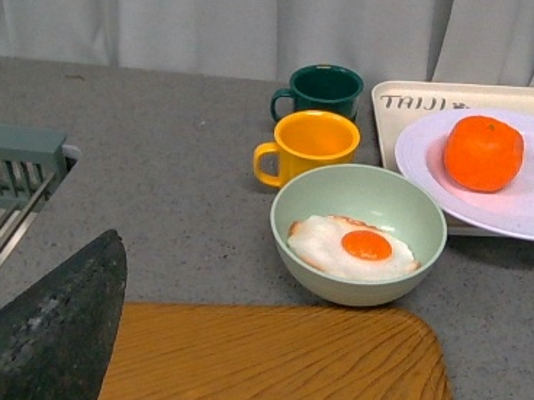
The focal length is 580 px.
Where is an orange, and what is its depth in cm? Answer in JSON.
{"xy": [482, 155], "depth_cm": 53.6}
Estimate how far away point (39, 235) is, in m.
0.492
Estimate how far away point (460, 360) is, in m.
0.405
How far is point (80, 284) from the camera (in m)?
0.081
